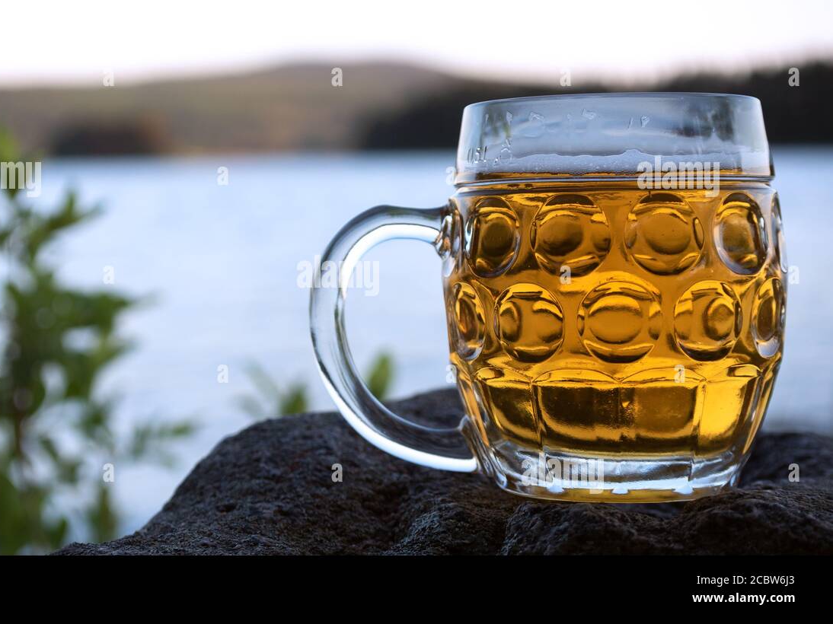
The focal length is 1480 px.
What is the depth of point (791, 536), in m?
0.391
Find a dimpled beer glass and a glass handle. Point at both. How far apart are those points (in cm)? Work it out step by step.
Dimpled beer glass: at (592, 295), depth ≈ 43.0 cm
Glass handle: at (340, 354), depth ≈ 46.7 cm
Difference across the image ≈ 7.5 cm
Depth difference = 46.7 - 43.0 = 3.7 cm
Distance = √(difference across the image² + depth difference²) = √(7.5² + 3.7²) = 8.4 cm
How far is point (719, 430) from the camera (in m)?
0.440
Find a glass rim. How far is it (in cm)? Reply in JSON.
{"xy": [611, 135], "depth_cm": 43.9}
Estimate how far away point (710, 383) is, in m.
0.432
